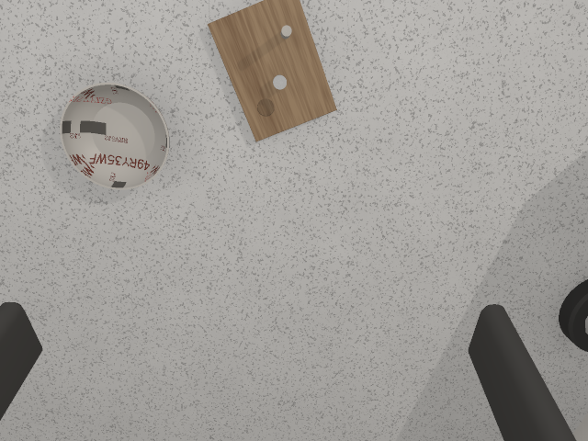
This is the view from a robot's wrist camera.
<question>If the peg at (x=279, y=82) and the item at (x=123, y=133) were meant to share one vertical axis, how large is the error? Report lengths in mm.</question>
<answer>approximately 150 millimeters</answer>
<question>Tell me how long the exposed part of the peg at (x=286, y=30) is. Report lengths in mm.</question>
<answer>approximately 35 millimeters</answer>
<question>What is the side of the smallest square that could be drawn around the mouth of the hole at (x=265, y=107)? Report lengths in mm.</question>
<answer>approximately 15 millimeters</answer>
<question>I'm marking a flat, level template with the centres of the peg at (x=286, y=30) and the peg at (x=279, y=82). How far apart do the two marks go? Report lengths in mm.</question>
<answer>approximately 39 millimeters</answer>
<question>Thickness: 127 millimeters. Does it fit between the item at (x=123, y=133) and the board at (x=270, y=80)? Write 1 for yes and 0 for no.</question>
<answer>0</answer>
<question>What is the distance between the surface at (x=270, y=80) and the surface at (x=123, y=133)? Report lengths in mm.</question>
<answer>approximately 142 millimeters</answer>
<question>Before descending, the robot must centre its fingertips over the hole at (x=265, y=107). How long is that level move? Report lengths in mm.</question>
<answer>approximately 23 millimeters</answer>
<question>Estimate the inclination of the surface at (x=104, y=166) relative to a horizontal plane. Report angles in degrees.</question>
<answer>approximately 43 deg</answer>
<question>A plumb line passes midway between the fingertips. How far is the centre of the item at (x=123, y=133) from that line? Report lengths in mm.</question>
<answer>approximately 132 millimeters</answer>
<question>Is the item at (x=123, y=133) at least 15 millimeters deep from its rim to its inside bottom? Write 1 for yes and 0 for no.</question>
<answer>1</answer>
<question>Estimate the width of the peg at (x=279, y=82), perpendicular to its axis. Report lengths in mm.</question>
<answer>approximately 12 millimeters</answer>
